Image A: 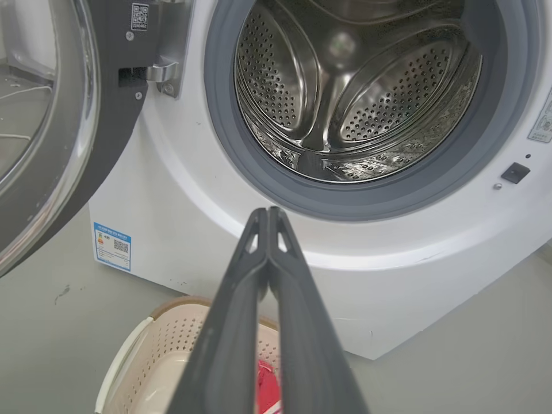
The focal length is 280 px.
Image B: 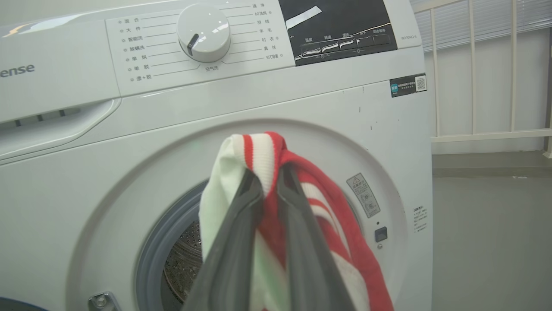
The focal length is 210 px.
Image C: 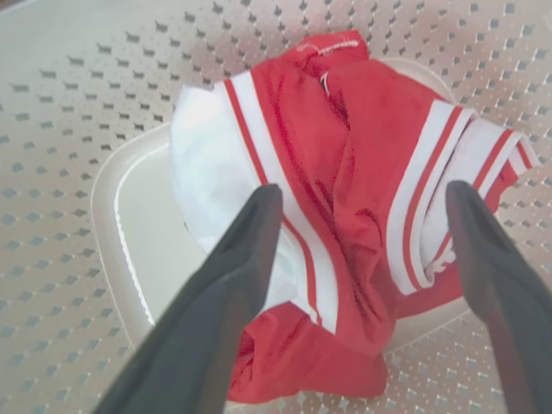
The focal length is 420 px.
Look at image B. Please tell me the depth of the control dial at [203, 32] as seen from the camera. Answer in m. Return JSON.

{"answer_m": 0.216}

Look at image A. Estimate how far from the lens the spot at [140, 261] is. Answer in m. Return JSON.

{"answer_m": 0.526}

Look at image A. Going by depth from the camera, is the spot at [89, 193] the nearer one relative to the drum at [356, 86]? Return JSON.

{"answer": true}

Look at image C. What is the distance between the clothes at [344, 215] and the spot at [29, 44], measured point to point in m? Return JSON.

{"answer_m": 0.145}

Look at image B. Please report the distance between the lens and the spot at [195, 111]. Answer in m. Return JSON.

{"answer_m": 0.239}

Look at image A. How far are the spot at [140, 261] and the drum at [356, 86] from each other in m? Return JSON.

{"answer_m": 0.595}

